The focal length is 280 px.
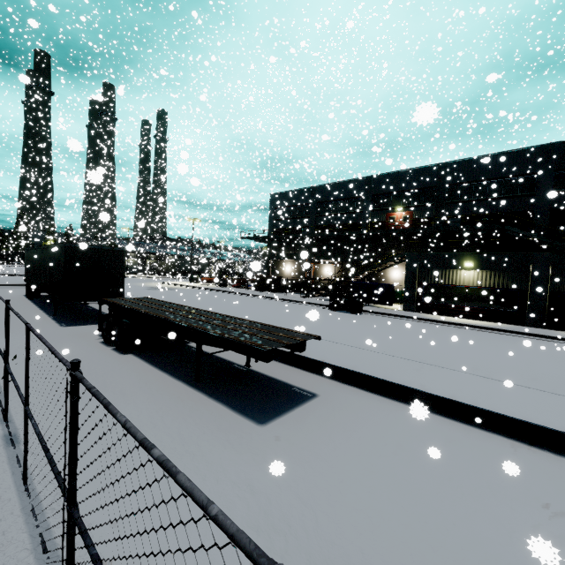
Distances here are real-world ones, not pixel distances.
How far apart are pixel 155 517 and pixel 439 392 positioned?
6.54 m

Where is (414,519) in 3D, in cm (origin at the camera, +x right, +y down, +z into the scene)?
(179, 321, 383)

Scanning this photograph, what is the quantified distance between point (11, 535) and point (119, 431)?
84.1 inches

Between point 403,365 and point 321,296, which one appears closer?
point 403,365

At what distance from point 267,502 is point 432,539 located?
2.12 metres

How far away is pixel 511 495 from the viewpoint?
4.35 m

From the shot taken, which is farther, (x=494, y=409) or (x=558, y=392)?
(x=558, y=392)

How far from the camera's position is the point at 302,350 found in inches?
288

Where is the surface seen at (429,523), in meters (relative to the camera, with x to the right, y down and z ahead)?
(1.97, 3.23, 3.79)

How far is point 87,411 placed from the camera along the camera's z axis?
5.64 m

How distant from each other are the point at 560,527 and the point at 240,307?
64.7 ft

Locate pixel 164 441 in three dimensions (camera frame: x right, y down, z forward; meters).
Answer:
(-2.01, 2.72, 4.82)

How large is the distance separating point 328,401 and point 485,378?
484 centimetres

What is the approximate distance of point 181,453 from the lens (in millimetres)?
4543

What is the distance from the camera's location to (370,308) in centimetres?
2417

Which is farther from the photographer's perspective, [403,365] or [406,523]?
[403,365]

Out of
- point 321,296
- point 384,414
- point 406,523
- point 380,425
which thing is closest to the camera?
point 406,523

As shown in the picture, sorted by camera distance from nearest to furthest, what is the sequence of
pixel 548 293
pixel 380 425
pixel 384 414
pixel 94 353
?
pixel 380 425 < pixel 384 414 < pixel 94 353 < pixel 548 293

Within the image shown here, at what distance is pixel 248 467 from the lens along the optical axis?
14.8 feet

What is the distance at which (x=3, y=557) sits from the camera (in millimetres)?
2645

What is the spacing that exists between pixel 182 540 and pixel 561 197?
33.6 m

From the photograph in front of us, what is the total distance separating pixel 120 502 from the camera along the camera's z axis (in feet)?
11.3

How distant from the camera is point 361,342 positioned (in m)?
13.0
